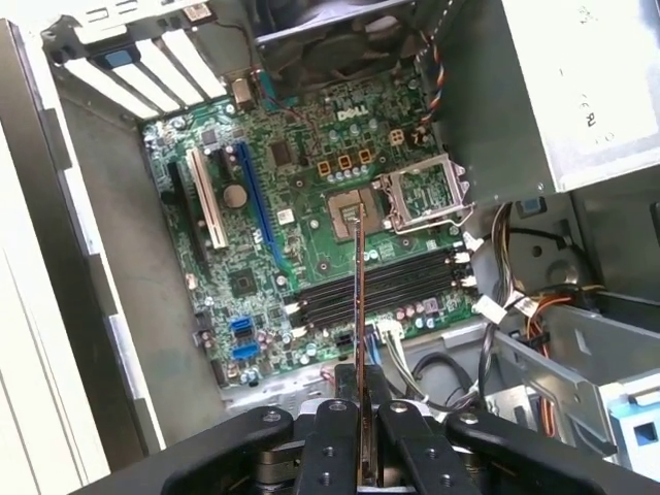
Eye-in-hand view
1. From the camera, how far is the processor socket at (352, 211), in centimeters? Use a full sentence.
The processor socket at (352, 211) appears at a camera distance of 35.5 centimeters.
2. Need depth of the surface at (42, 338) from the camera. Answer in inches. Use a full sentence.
The camera is separated from the surface at (42, 338) by 14.5 inches.
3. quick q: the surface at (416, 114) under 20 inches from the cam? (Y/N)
Y
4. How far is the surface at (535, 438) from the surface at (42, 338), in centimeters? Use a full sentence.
The actual distance between the surface at (535, 438) and the surface at (42, 338) is close to 41.5 centimeters.
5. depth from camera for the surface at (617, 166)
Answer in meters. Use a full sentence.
From the lens, the surface at (617, 166) is about 0.214 meters away.
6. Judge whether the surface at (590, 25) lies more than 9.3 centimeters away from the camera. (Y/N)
Y
